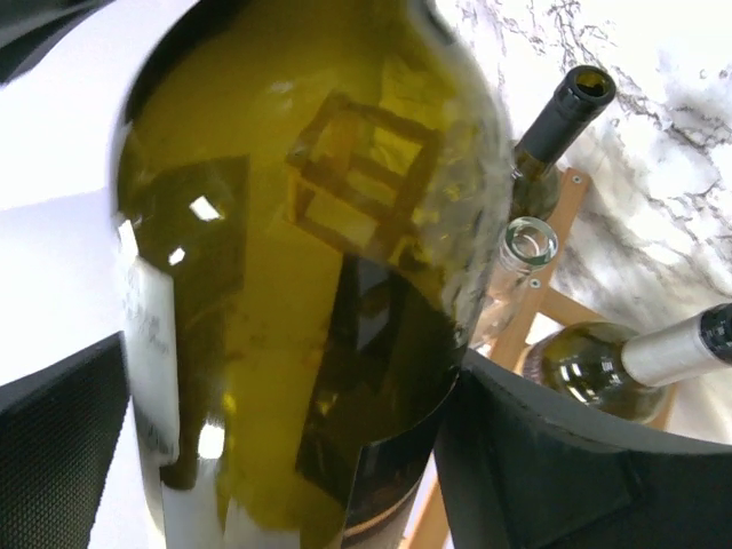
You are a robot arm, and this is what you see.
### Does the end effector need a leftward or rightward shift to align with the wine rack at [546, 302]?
right

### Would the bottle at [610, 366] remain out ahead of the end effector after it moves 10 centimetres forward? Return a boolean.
false

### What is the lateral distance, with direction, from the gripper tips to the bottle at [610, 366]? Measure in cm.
19.4 centimetres to the right

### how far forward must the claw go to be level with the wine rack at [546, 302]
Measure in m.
0.140 metres

